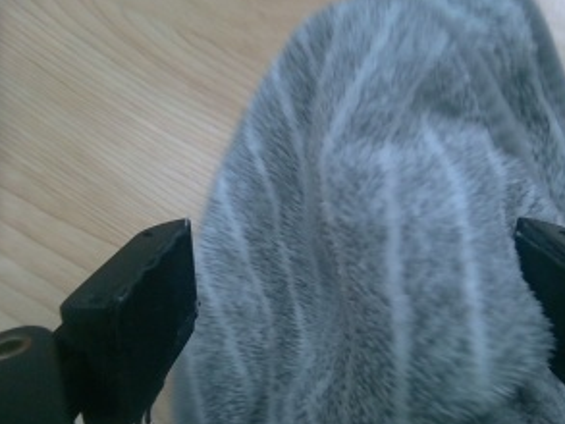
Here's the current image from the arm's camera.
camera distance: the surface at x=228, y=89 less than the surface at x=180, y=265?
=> no
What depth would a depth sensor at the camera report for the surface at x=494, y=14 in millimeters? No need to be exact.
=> 137
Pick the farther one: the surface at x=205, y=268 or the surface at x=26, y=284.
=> surface at x=26, y=284
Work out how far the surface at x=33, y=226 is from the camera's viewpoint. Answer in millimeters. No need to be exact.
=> 174
